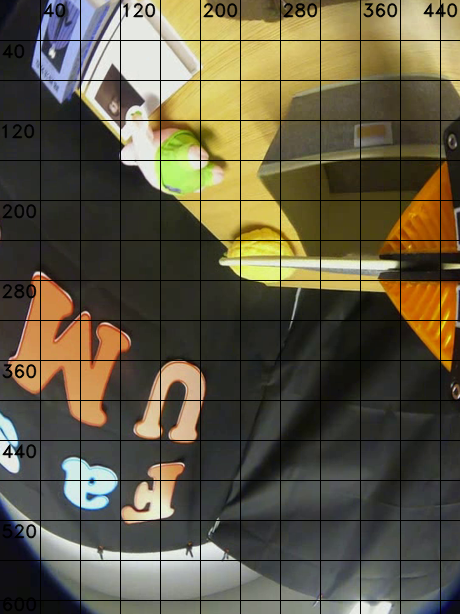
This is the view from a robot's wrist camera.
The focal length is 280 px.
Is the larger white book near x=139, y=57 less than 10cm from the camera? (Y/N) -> N
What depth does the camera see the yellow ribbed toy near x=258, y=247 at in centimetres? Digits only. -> 59.3
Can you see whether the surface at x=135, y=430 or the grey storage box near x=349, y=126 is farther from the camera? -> surface at x=135, y=430
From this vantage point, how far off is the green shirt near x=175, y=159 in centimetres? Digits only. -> 38.3
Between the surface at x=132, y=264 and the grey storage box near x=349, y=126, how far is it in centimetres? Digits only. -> 66.7
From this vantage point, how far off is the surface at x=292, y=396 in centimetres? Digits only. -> 105.5
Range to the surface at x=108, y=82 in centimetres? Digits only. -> 32.6
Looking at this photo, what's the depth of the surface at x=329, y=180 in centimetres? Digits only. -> 38.6
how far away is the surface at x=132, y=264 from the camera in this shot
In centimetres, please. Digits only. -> 70.0
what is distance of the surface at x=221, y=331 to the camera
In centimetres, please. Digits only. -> 99.5
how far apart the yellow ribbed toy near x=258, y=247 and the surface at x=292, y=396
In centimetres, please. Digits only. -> 70.6
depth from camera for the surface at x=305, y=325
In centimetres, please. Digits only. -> 109.5
